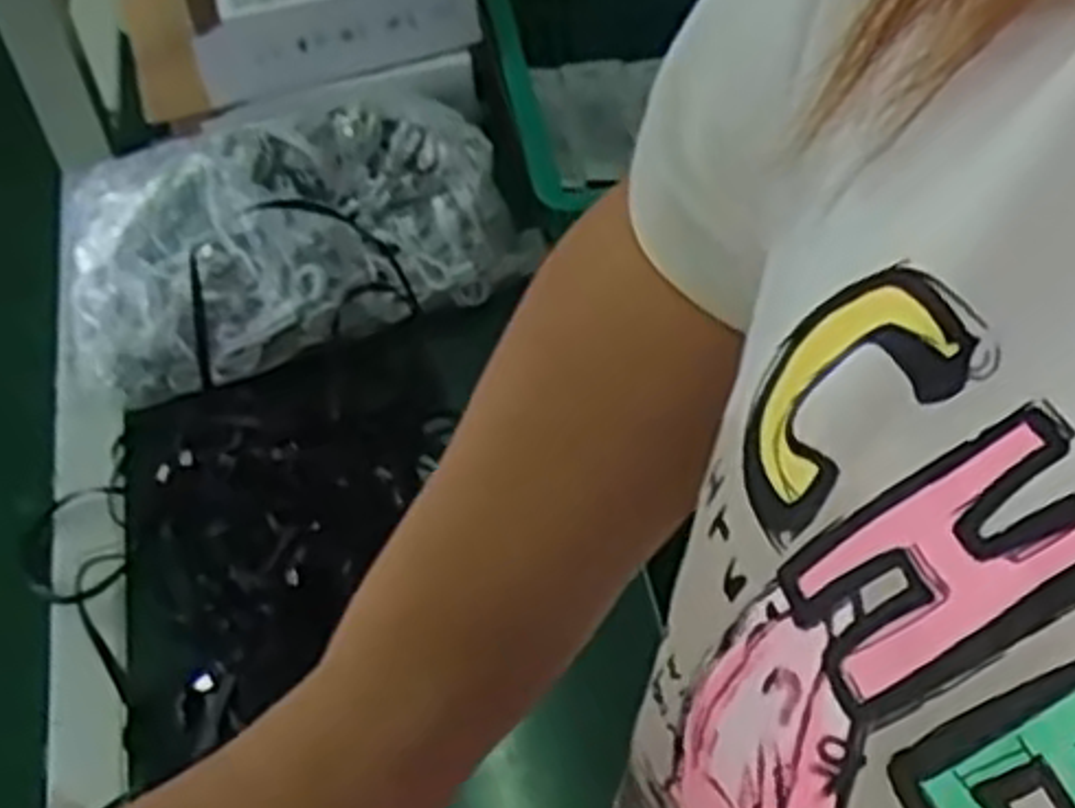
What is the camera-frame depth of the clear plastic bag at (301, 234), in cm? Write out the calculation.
Edge pixels: (63, 306), (492, 168)
Real span parallel to the image plane ≈ 29.5 cm
Span in the image = √((492 - 63)² + (306 - 168)²) = 451 px
Focal length ≈ 1250 px
Depth = focal length · real span / span in the image = 1250 · 29.5 / 451 = 81.8 cm
